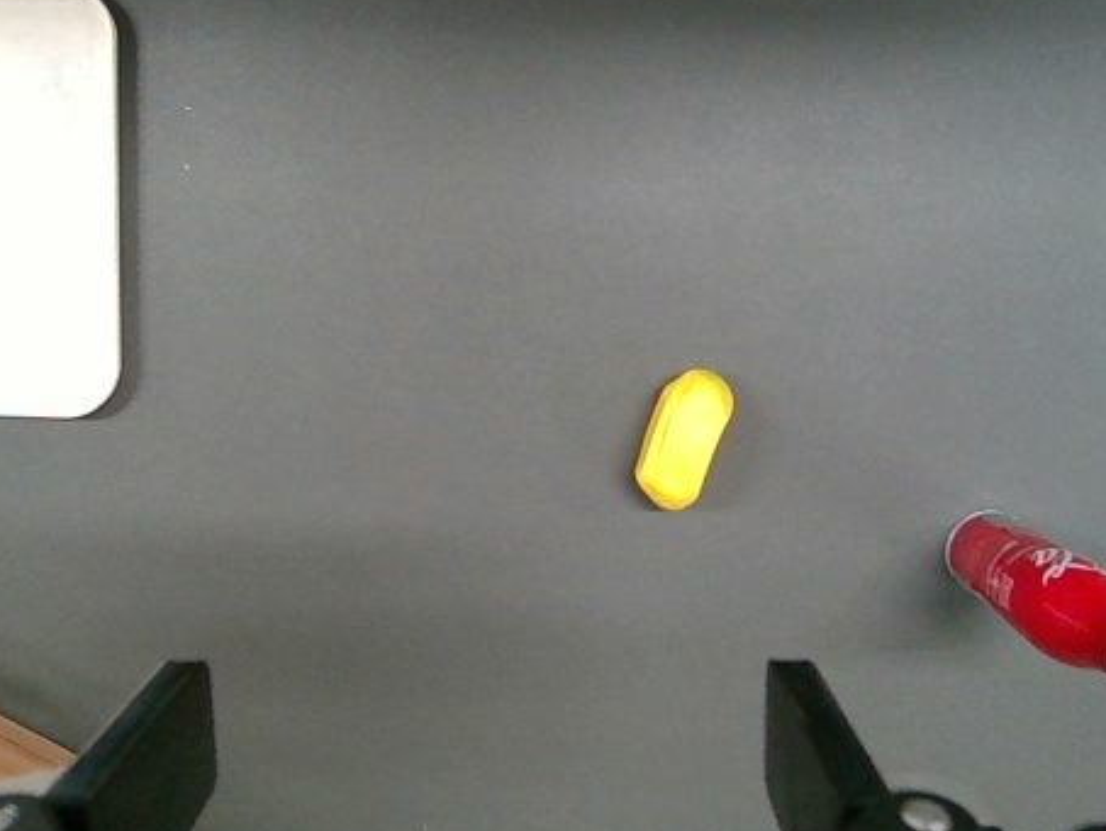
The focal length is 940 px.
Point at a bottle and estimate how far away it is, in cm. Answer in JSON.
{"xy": [1058, 598], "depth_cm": 44.6}
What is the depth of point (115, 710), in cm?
59.8
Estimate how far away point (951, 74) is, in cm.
54.7
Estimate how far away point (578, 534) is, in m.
0.578
